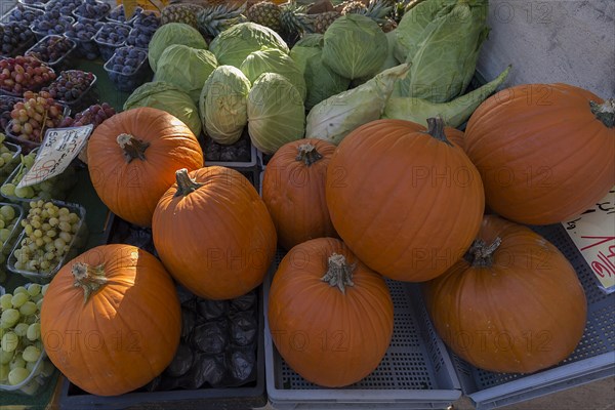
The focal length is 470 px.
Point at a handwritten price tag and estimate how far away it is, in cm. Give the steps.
Pixel: (597, 239)
Edges: (593, 206), (605, 291)
Apparent span = √((605 - 593)² + (291 - 206)²) = 86 px
True span ≈ 14.6 cm
Depth = focal length × true span / apparent span = 470 × 14.6 / 86 = 79.8 cm
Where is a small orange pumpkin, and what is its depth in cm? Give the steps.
Pixel: (111, 320)
Edges: (95, 394), (127, 245)
Apparent span = √((127 - 95)² + (394 - 245)²) = 152 px
True span ≈ 23.3 cm
Depth = focal length × true span / apparent span = 470 × 23.3 / 152 = 72.0 cm
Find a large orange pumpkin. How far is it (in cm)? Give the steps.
Pixel: (404, 199)
Edges: (357, 129), (451, 264)
Apparent span = √((451 - 357)² + (264 - 129)²) = 165 px
True span ≈ 24.9 cm
Depth = focal length × true span / apparent span = 470 × 24.9 / 165 = 70.9 cm
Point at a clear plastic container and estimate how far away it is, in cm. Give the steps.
Pixel: (65, 258)
Edges: (19, 274), (84, 218)
Apparent span = √((84 - 19)² + (274 - 218)²) = 86 px
True span ≈ 17.4 cm
Depth = focal length × true span / apparent span = 470 × 17.4 / 86 = 95.1 cm
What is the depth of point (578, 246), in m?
0.814
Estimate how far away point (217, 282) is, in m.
0.791
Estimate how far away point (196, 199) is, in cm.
76.5
